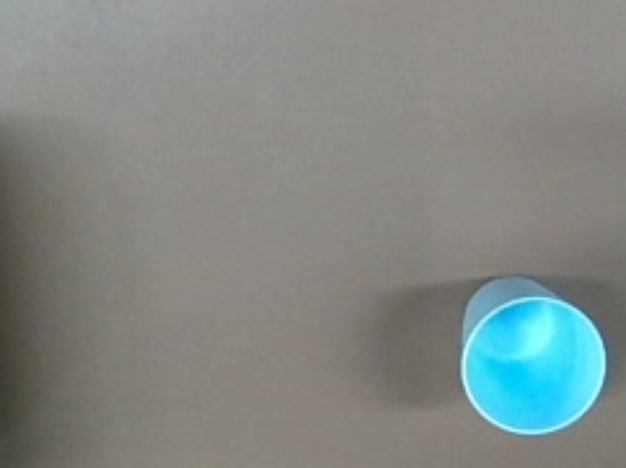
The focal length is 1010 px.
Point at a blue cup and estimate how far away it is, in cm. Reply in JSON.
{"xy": [531, 358], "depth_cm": 60.4}
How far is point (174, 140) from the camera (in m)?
0.604
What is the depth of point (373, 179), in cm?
60.7
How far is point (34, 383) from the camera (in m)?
0.626
